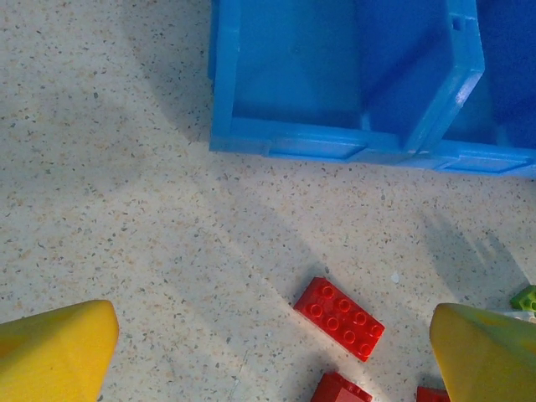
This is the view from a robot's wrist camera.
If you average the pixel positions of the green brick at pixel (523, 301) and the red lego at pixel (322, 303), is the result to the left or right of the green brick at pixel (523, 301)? Left
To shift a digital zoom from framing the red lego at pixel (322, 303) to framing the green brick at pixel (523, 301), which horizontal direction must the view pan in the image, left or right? Right
